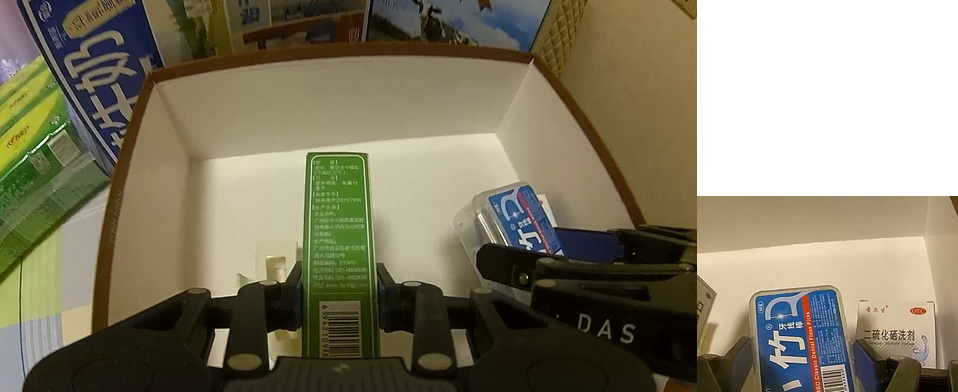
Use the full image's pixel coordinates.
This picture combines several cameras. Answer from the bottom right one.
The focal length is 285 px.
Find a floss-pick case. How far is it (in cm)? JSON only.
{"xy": [804, 336], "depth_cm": 13.5}
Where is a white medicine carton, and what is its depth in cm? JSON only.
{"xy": [897, 329], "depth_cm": 21.1}
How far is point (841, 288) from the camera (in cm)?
29.2
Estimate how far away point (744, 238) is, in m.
0.335
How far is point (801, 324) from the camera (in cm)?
13.8
